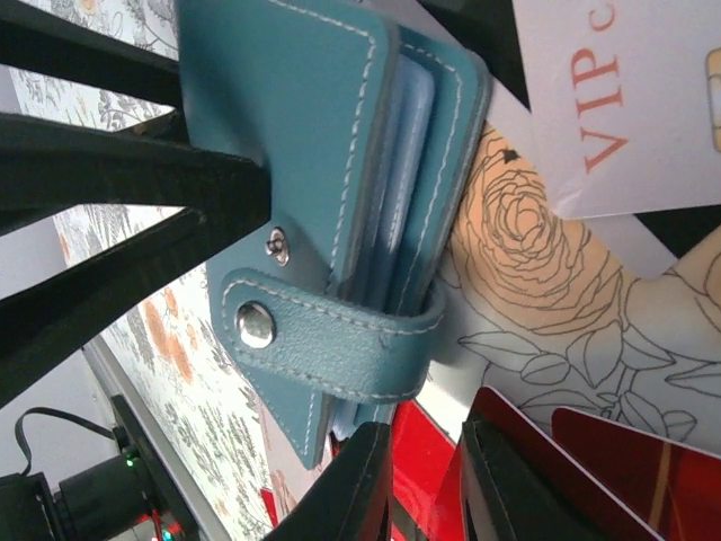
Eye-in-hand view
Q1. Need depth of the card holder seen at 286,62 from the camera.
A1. 0.084 meters

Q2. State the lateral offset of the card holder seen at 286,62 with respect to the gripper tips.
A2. 0.026 meters left

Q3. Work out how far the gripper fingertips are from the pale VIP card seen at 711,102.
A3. 0.074 meters

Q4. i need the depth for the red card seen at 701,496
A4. 0.067 meters

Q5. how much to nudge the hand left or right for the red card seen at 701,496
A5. 0.037 meters right

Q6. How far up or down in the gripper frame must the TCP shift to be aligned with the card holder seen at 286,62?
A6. 0.069 meters up

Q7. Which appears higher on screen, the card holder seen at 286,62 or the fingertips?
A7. the card holder seen at 286,62

